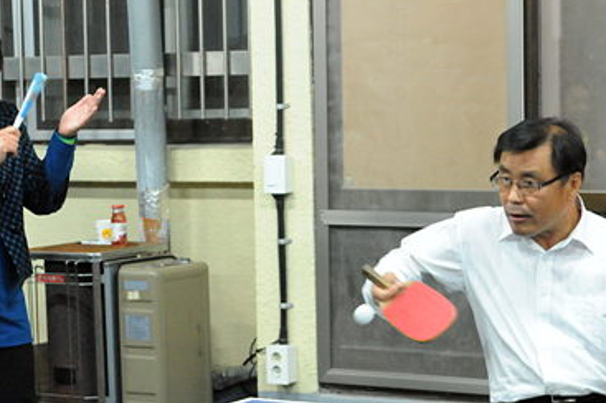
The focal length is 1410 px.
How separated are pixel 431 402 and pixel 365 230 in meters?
0.73

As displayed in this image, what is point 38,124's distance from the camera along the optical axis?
6875 mm

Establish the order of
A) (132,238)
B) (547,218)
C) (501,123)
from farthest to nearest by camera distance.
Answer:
(132,238), (501,123), (547,218)

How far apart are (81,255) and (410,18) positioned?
1.61m

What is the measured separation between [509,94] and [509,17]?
0.29 m

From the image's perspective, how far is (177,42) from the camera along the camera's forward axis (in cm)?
651

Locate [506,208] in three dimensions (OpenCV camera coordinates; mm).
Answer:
(506, 18, 3535)

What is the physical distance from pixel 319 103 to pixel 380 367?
1.10m

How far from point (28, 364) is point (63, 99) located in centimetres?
318

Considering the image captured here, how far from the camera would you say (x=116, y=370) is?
18.7ft

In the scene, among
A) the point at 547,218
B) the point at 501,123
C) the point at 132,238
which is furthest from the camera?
the point at 132,238

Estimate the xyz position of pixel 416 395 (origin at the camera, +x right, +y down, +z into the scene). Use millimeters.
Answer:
(460, 783, 5722)

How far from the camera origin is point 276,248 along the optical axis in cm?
583

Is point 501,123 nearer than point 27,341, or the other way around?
point 27,341

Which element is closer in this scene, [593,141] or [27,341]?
[27,341]

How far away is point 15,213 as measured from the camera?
377 cm

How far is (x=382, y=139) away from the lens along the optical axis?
569cm

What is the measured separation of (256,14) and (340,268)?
1.10 meters

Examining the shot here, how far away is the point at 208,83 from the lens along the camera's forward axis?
6564 millimetres

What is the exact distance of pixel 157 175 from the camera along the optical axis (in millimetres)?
6218

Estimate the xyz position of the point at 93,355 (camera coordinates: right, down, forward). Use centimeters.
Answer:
(-85, 62, 571)

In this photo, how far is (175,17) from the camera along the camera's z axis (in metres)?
6.55

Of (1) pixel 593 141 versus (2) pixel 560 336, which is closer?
(2) pixel 560 336
